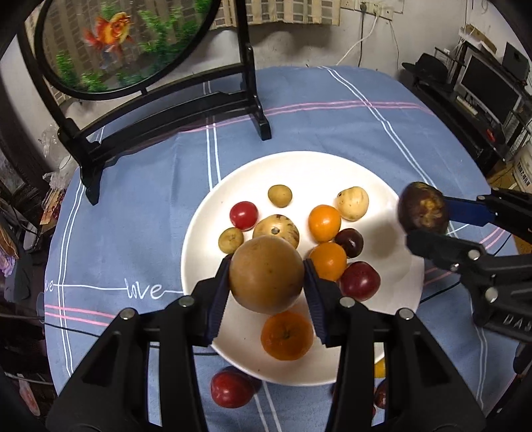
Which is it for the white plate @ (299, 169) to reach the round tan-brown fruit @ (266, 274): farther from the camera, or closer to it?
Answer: closer
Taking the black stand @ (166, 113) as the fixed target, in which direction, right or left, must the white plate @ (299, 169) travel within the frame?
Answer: left
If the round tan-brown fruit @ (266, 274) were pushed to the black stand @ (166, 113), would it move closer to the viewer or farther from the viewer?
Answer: farther
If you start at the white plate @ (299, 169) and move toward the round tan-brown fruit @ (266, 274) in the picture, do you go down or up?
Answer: down
